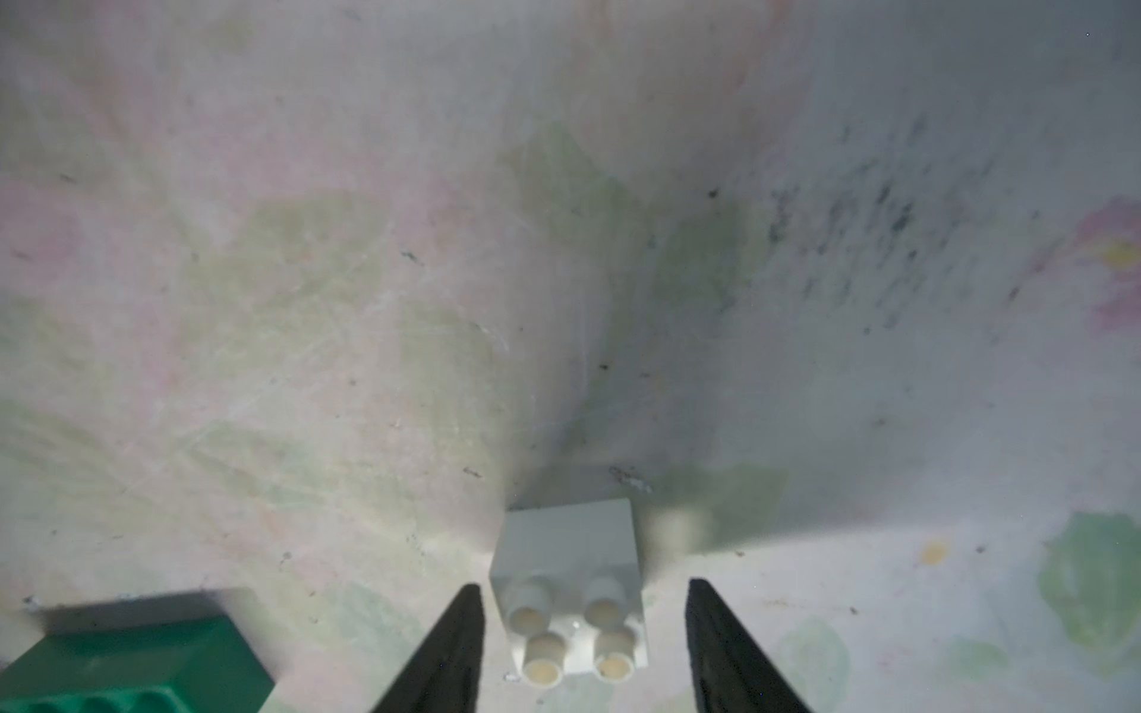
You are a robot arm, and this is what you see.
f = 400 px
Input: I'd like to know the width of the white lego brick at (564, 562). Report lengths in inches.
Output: That'd be about 1.2 in.
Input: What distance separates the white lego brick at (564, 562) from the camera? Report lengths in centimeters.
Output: It's about 8.6 cm away.
